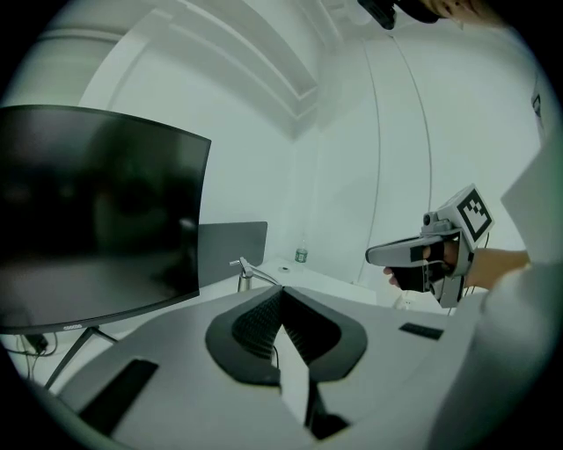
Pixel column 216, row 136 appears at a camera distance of 40.6 cm.
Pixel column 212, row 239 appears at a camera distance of 42.7 cm.
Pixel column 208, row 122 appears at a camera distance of 36.5 cm.
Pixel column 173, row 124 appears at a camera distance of 27.8 cm.
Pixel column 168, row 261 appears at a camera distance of 20.6 cm.
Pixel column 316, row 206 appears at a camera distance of 83.3 cm.
